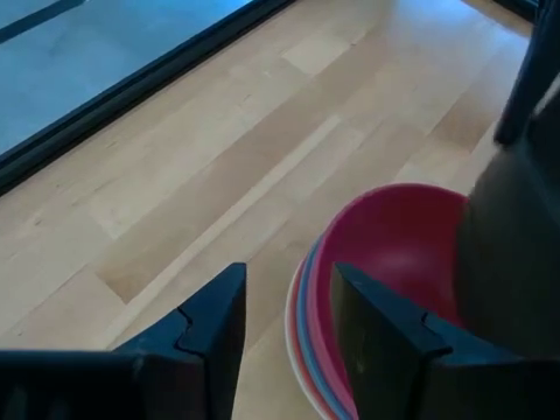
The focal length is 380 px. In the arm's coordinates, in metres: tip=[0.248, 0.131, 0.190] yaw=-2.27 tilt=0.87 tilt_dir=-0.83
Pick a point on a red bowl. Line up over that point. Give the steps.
Red bowl: at (389, 235)
Going straight down, the gripper lands at: (228, 369)
Gap right in the picture ≈ 0.087 m
Gap up in the picture ≈ 0.064 m
Picture right, in the arm's axes = (cos(yaw), sin(yaw)) = (cos(-2.27), sin(-2.27)) = (-0.644, -0.765)
Picture up, in the arm's axes = (-sin(yaw), cos(yaw)) = (0.765, -0.644)
Move = gap right × picture right + gap up × picture up = 0.087 × (-0.644, -0.765) + 0.064 × (0.765, -0.644) = (-0.007, -0.108) m
Goal = tip + move = (0.248, 0.131) + (-0.007, -0.108) = (0.241, 0.023) m
Distance to move = √((-0.007)² + (-0.108)²) = 0.108 m
Lined up before the move (within 0.02 m)? 0.108 ≥ 0.02, so no
